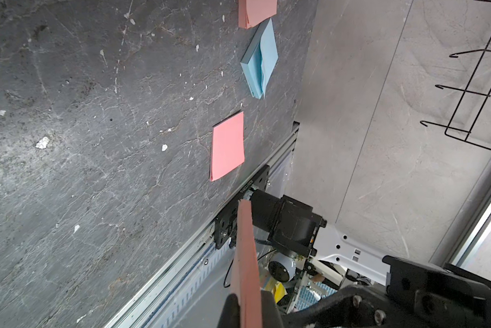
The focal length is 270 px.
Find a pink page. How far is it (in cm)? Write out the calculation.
Location: (227, 133)
Edge pixels: (226, 173), (230, 117)
Size in the image = sqrt((230 - 226)**2 + (173 - 117)**2) = 56 px
True size ~ 7.8 cm
Distance = focal length * true size / size in the image = 270 * 7.8 / 56 = 37.6 cm
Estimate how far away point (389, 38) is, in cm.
59.1
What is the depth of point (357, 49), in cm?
62.7
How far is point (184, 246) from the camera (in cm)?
36.6
